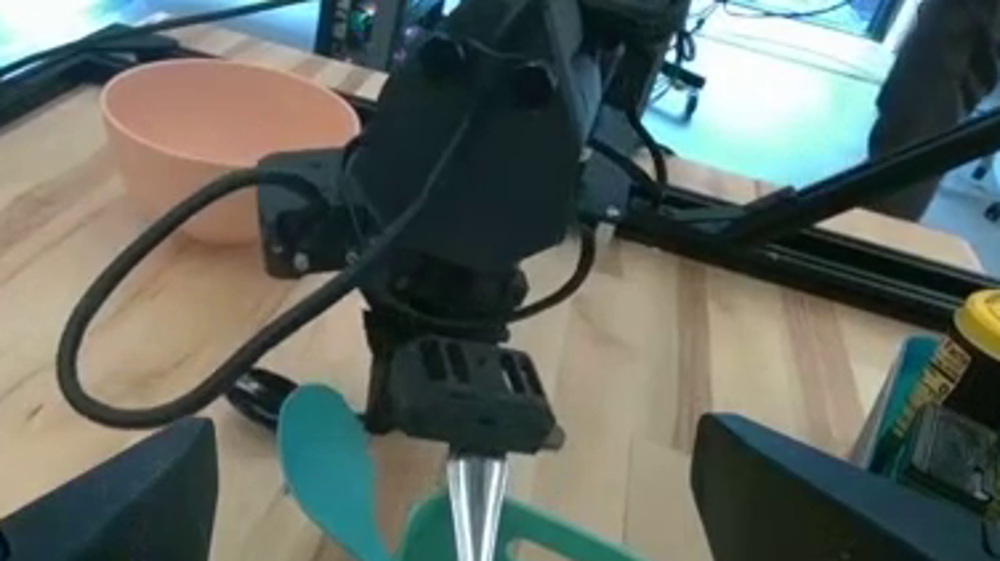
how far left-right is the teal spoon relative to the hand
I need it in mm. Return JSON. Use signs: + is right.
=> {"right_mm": -35}
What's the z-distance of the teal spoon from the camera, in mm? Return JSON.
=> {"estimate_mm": 310}
